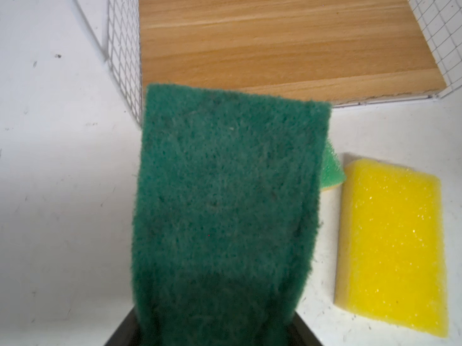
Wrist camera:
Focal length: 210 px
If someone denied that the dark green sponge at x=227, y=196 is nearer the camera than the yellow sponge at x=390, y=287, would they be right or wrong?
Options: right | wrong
wrong
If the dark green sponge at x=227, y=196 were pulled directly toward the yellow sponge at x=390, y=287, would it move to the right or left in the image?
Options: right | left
right
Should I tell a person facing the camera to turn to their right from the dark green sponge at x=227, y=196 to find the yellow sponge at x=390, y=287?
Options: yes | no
no
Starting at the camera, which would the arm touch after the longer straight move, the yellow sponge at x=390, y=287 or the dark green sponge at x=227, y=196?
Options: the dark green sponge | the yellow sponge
the yellow sponge
